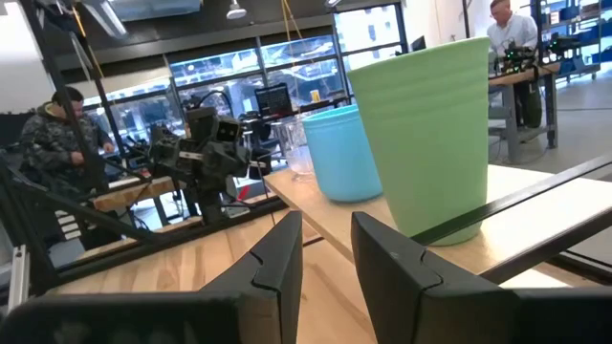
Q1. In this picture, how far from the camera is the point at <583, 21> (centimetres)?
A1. It's roughly 376.5 centimetres from the lens.

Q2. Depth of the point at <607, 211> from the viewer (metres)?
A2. Around 0.203 metres.

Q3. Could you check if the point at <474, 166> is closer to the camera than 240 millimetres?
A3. Yes

